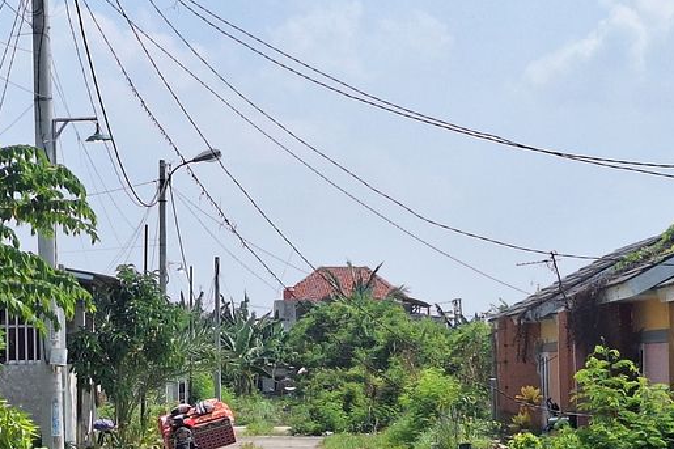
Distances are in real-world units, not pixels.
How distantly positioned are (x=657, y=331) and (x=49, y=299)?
12.2 meters

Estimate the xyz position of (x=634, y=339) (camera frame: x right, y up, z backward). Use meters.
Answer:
(5.03, -1.97, -22.32)

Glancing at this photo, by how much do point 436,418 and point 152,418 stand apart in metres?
7.40

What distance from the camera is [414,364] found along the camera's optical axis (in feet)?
143

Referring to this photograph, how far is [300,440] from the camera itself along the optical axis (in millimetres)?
39096

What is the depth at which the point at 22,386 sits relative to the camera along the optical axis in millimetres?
23433

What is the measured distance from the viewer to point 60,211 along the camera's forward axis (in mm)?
11492

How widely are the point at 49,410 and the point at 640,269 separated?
30.2ft

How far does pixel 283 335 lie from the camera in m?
58.0

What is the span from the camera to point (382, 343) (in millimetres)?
44491

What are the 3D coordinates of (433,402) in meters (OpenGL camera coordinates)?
(2.42, -4.46, -32.47)

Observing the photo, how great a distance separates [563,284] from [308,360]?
81.6 feet

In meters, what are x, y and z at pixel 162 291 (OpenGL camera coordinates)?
(-3.53, -1.35, -26.09)

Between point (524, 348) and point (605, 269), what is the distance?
18.1 ft

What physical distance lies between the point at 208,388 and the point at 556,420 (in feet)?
94.6

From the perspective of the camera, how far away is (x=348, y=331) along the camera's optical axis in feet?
152

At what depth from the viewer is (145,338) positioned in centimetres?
2427

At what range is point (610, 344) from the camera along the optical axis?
2250cm
